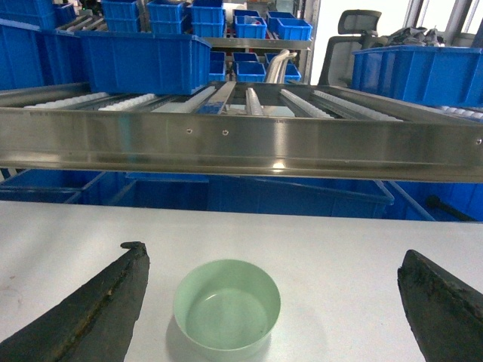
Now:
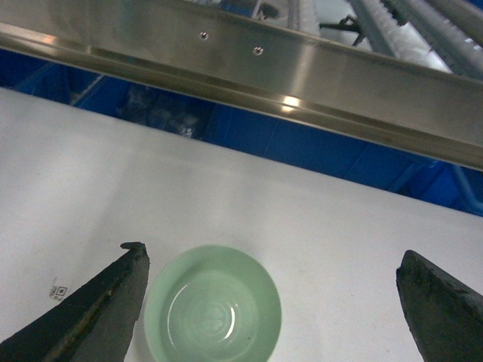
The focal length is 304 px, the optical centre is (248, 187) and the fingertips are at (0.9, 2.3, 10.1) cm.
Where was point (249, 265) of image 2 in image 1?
[252, 273]
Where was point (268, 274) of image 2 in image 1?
[269, 276]
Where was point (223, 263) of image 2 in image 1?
[230, 279]
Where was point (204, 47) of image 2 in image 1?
[191, 138]
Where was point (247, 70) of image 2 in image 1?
[225, 146]
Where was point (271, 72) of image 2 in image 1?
[243, 143]
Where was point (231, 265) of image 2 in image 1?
[237, 278]
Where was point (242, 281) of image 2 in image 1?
[248, 292]
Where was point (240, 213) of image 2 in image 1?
[240, 249]
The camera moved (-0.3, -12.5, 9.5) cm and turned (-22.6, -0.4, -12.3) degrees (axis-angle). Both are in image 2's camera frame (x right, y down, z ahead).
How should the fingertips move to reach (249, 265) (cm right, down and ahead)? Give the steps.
Same point in image 1: (252, 273)
Lens distortion: small
With the camera's turn undone = (252, 273) rotated by (22.6, 0.4, 12.3) degrees = (249, 151)
Shift in y = 151 - 265 = -114 px
Pixels from centre = 151 - 187 = -36 px
Depth = (focal length * move down - pixels from centre * move ahead) / shift = (304 * (-12.5) - (-36) * 9.5) / (-114) = (-3800 - (-342)) / (-114) = -3458 / (-114) = 30.3 cm
Right of the camera = (x - centre x) * depth / focal length = (249 - 248) * 30.3 / 304 = 0.1 cm
Down from the camera = (y - centre y) * depth / focal length = (265 - 187) * 30.3 / 304 = 7.8 cm
From the fingertips = (right, down, depth) - fingertips = (0.1, 7.8, 30.3) - (0.9, 2.3, 10.1) = (-0.8, 5.5, 20.2) cm
Between the fingers? no
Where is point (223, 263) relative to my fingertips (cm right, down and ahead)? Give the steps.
Same point in image 1: (230, 279)
Lens distortion: small
With the camera's turn undone = (230, 279) rotated by (22.6, 0.4, 12.3) degrees = (227, 152)
Shift in y = 152 - 263 = -111 px
Pixels from centre = 152 - 187 = -35 px
Depth = (focal length * move down - pixels from centre * move ahead) / shift = (304 * (-12.5) - (-35) * 9.5) / (-111) = (-3800 - (-332.5)) / (-111) = -3467.5 / (-111) = 31.2 cm
Right of the camera = (x - centre x) * depth / focal length = (223 - 248) * 31.2 / 304 = -2.6 cm
Down from the camera = (y - centre y) * depth / focal length = (263 - 187) * 31.2 / 304 = 7.8 cm
From the fingertips = (right, down, depth) - fingertips = (-2.6, 7.8, 31.2) - (0.9, 2.3, 10.1) = (-3.5, 5.5, 21.1) cm
Between the fingers? no
